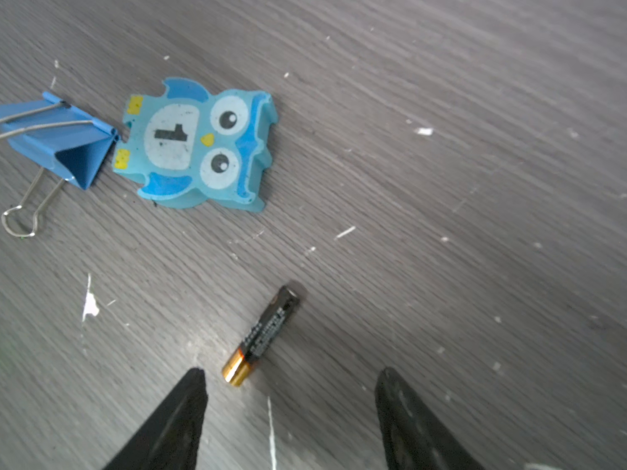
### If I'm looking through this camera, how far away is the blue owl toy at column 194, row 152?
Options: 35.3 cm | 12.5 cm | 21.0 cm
12.5 cm

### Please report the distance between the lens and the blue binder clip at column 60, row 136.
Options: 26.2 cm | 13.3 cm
13.3 cm

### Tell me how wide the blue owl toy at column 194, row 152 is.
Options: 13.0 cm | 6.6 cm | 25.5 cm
6.6 cm

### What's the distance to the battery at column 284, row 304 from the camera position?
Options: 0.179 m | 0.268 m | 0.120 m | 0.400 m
0.120 m

